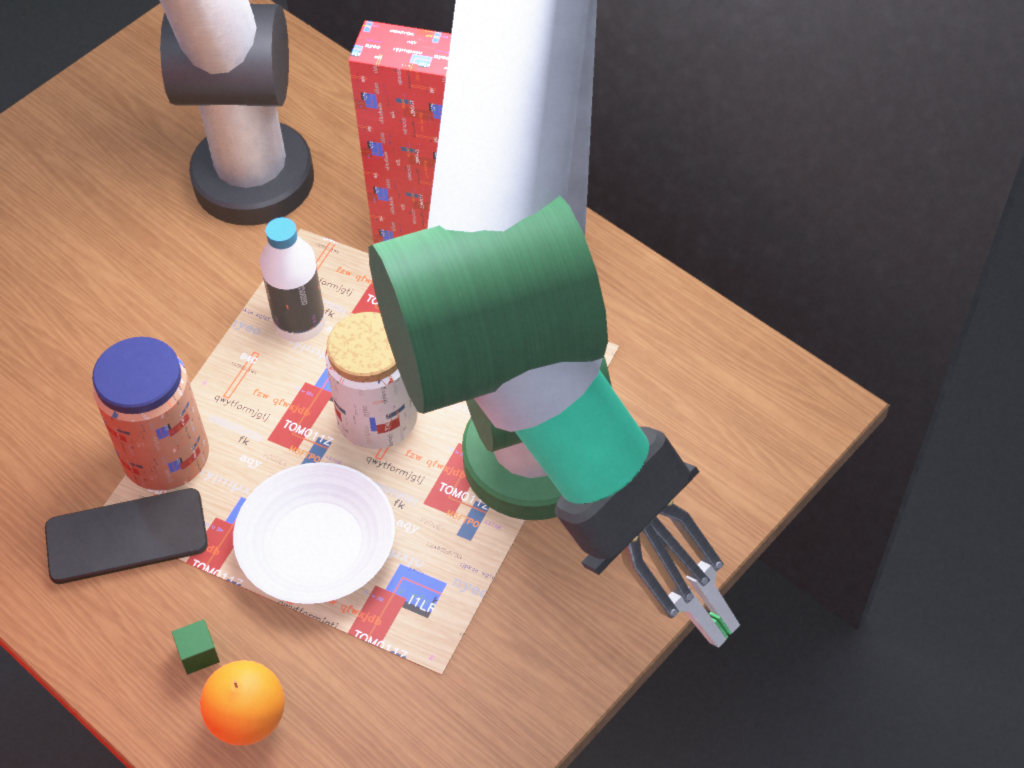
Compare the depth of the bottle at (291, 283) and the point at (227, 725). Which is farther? bottle at (291, 283)
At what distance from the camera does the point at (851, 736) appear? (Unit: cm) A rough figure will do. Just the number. 217
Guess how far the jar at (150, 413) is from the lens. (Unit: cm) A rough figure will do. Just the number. 151
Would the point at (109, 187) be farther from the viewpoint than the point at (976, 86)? Yes.
